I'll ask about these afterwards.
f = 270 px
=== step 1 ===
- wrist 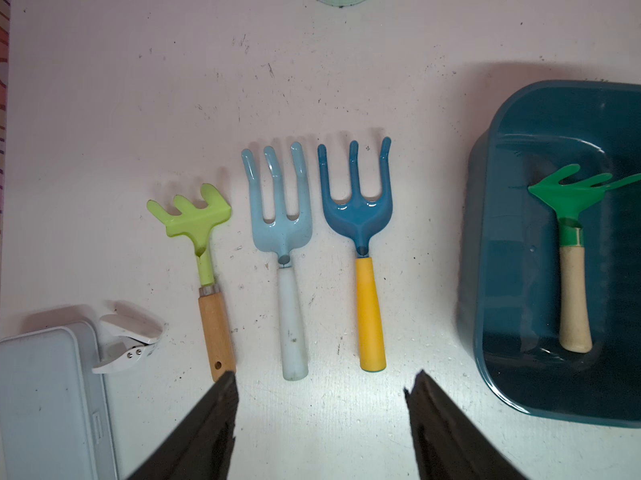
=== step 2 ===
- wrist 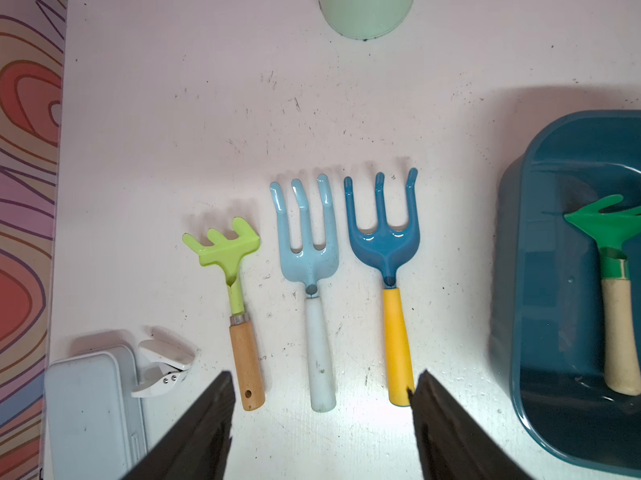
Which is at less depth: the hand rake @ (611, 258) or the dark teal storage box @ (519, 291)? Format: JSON {"estimate": "dark teal storage box"}
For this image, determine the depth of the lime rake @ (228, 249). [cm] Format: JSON {"estimate_cm": 28.9}
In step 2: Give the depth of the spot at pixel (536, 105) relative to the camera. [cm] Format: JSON {"estimate_cm": 26.9}
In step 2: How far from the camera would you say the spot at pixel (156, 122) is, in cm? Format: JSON {"estimate_cm": 32.4}
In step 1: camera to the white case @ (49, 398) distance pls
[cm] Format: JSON {"estimate_cm": 26.3}
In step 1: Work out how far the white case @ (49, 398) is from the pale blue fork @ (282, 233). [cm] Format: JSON {"estimate_cm": 27.0}
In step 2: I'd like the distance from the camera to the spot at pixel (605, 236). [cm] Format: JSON {"estimate_cm": 24.6}
